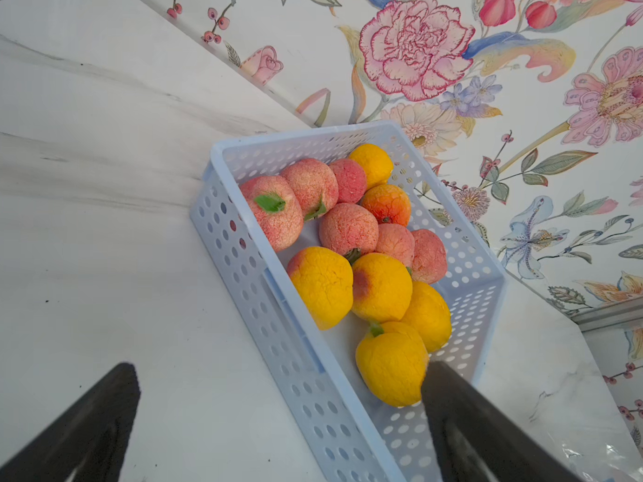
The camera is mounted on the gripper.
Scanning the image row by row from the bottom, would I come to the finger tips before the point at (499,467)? Nope.
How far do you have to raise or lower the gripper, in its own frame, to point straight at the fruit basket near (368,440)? The gripper should go 10.1 centimeters down.
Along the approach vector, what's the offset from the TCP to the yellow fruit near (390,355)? About 11.4 centimeters along the axis.
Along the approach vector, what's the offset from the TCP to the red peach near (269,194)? About 16.8 centimeters along the axis.
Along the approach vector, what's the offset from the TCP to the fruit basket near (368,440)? About 3.7 centimeters along the axis.
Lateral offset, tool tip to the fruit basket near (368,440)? Approximately 4.8 centimeters to the right.
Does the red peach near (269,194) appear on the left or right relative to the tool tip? Easy: left.
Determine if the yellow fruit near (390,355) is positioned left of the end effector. nope
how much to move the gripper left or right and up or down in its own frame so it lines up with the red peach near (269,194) To center the red peach near (269,194) on the tool axis, the gripper moves 1.0 centimeters to the left and 2.0 centimeters down.
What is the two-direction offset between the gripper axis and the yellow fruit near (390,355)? Shift 8.9 centimeters to the right and 13.1 centimeters down.
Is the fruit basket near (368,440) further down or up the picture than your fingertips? In the picture, the fruit basket near (368,440) appears further down.
